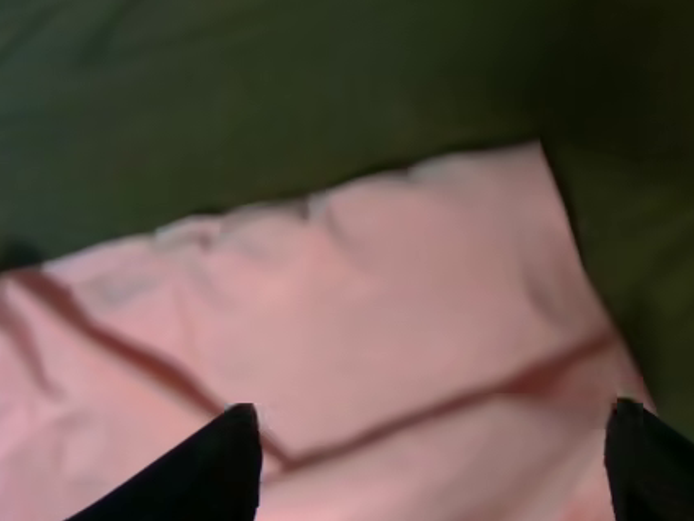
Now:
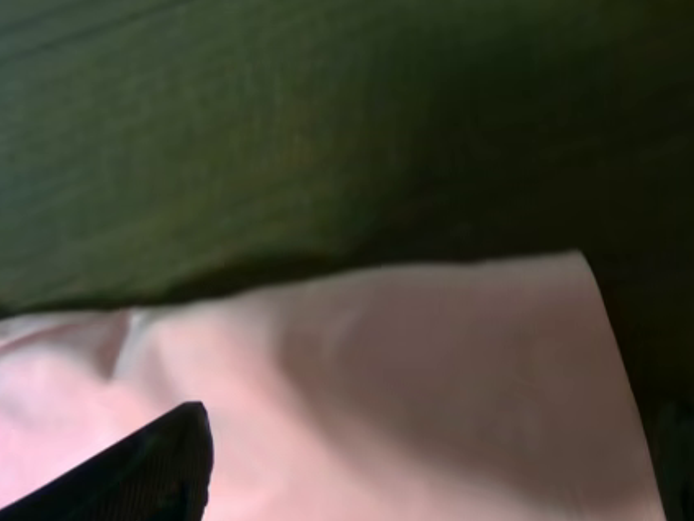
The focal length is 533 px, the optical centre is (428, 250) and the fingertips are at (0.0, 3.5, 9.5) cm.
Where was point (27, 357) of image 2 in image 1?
[254, 222]
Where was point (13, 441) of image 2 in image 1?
[249, 267]
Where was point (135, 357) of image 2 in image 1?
[319, 212]
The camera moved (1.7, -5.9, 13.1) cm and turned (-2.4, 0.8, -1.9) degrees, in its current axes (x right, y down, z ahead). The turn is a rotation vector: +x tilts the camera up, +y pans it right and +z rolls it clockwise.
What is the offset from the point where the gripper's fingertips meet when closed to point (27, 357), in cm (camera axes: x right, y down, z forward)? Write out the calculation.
Match in image 1: (254, 222)
Lens distortion: small
With the camera's turn undone = (254, 222) rotated by (2.4, -0.8, 1.9) degrees = (247, 193)
Shift in x = 247 − 27 = 220 px
Pixels from centre = 247 − 428 = -181 px
Depth = (focal length × move right − pixels from centre × move ahead) ÷ shift = (533 × 1.7 − (-181) × 13.1) ÷ 220 = (906.1 − (-2371.1)) ÷ 220 = 3277.2 ÷ 220 = 14.9 cm
Right of the camera ≈ -11.4 cm
Down from the camera ≈ 3.1 cm
Offset = (right, down, depth) − fingertips = (-11.4, 3.1, 14.9) − (0.0, 3.5, 9.5) = (-11.4, -0.4, 5.4) cm
Would closing now pinch that exact spot? no
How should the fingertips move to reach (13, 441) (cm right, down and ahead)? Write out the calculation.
Match in image 1: (249, 267)
Lens distortion: small
With the camera's turn undone = (249, 267) rotated by (2.4, -0.8, 1.9) degrees = (241, 239)
Shift in x = 241 − 13 = 228 px
Pixels from centre = 241 − 428 = -187 px
Depth = (focal length × move right − pixels from centre × move ahead) ÷ shift = (533 × 1.7 − (-187) × 13.1) ÷ 228 = (906.1 − (-2449.7)) ÷ 228 = 3355.8 ÷ 228 = 14.7 cm
Right of the camera ≈ -11.6 cm
Down from the camera ≈ 5.3 cm
Offset = (right, down, depth) − fingertips = (-11.6, 5.3, 14.7) − (0.0, 3.5, 9.5) = (-11.6, 1.8, 5.2) cm
Would closing now pinch that exact spot? no
